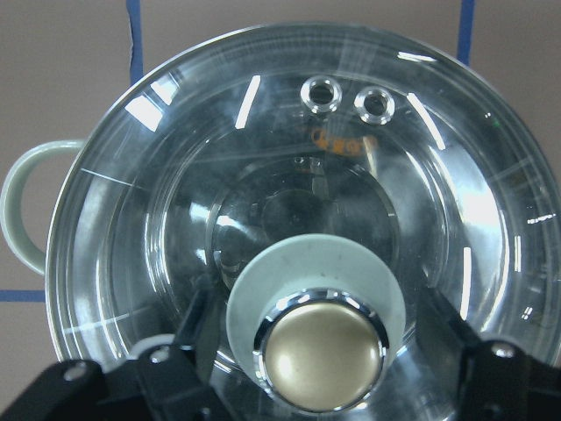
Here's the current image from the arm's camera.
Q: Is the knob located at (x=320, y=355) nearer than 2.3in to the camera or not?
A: no
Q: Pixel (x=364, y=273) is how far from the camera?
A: 14.4cm
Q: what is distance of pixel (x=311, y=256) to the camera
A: 14.6cm
